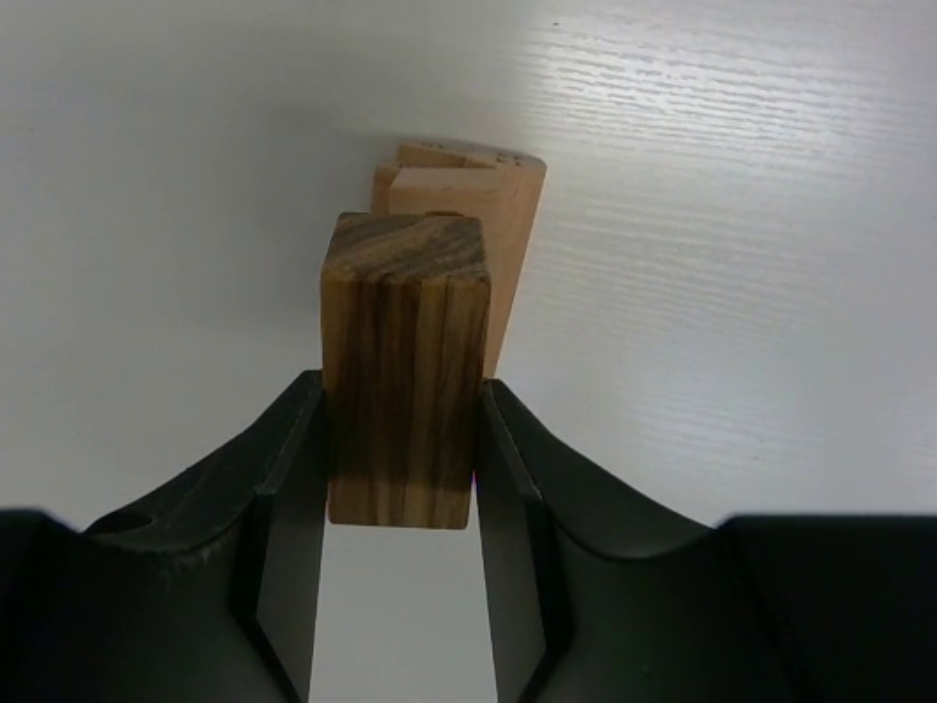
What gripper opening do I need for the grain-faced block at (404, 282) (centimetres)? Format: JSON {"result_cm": 2.8}
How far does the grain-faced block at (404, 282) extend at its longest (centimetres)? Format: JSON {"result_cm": 6.2}
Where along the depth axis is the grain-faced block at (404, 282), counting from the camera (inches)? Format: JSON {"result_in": 4.6}
